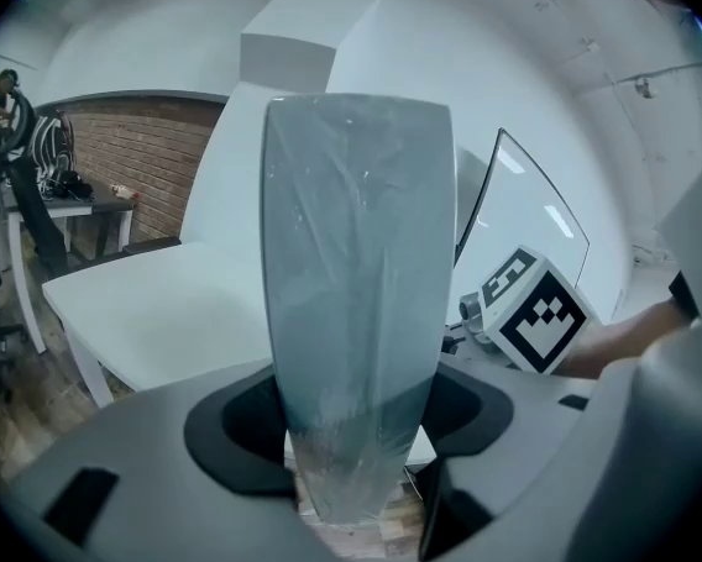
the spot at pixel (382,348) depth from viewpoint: 7 cm
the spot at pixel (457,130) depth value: 64 cm
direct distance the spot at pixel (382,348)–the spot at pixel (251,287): 58 cm
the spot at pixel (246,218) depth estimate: 65 cm
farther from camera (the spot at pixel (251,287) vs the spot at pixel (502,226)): The spot at pixel (502,226)
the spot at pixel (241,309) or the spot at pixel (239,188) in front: The spot at pixel (241,309)
